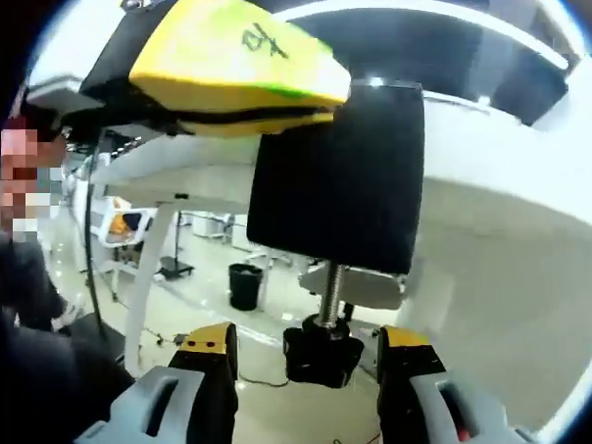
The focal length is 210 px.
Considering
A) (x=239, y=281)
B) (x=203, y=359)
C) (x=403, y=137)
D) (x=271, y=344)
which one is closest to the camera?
(x=403, y=137)

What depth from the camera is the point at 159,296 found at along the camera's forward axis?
1.224 m

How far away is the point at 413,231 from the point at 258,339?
3.911 ft

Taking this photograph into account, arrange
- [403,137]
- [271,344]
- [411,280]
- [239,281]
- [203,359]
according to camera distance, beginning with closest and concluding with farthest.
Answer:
[403,137] → [203,359] → [411,280] → [271,344] → [239,281]

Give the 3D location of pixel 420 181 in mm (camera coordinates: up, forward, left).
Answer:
(10, 44, -31)

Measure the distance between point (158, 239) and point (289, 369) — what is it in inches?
24.42

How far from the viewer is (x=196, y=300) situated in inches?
52.38

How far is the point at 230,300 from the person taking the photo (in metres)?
1.388

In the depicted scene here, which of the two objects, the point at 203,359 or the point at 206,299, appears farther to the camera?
the point at 206,299

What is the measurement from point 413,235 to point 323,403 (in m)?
0.888

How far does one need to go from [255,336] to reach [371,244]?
120.6 cm

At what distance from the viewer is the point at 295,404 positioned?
56.5cm

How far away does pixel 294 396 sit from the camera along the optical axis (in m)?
0.609

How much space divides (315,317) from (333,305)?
0.011 meters

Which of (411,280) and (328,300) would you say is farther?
(411,280)

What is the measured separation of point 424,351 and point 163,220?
2.151ft

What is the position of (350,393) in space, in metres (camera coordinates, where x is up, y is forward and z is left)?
(-0.727, 0.629, -0.215)

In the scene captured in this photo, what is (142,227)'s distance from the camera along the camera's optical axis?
1.120 metres

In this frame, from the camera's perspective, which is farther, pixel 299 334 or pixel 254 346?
pixel 254 346

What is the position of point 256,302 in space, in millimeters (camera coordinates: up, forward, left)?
(-583, 1412, 296)

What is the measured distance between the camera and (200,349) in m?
0.072

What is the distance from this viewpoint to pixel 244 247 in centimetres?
324.0

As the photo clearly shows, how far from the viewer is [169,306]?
3.716 feet
